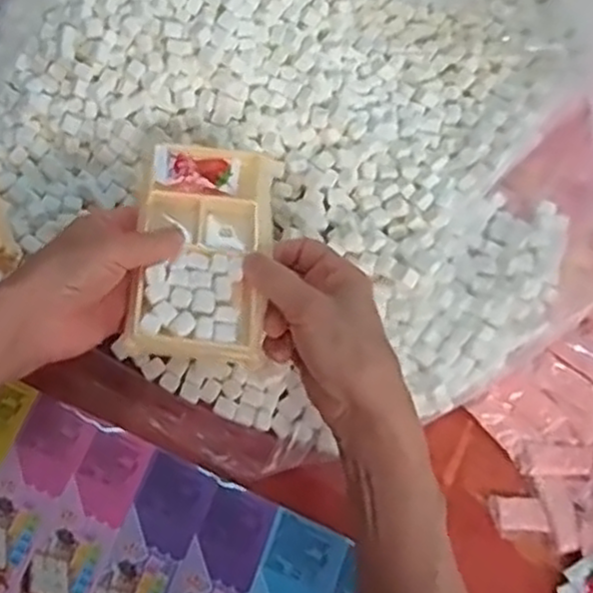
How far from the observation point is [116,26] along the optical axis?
1.540ft

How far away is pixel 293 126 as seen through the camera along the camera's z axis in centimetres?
52.1

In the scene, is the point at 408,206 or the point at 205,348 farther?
the point at 408,206

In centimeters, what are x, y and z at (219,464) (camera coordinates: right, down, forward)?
(-5.2, 10.2, 46.7)

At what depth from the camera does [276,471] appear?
471 millimetres

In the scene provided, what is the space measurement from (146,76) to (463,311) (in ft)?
0.867

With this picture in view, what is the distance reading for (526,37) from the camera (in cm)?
59.4

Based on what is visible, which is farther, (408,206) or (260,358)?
(408,206)

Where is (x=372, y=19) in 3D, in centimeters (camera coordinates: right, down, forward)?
(5.9, -22.2, 57.4)

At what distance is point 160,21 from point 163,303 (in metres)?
0.203

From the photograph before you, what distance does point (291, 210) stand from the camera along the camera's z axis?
1.684 feet

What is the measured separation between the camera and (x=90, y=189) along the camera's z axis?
1.548 ft

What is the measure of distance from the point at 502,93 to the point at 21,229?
372mm

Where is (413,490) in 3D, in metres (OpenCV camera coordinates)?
(0.050, 0.088, 0.379)

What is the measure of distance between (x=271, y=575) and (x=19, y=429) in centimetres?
17.0

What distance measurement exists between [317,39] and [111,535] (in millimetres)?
378

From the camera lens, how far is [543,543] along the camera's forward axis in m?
0.511

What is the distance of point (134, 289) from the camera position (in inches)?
16.53

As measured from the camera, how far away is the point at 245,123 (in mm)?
507

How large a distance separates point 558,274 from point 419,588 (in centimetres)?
26.5
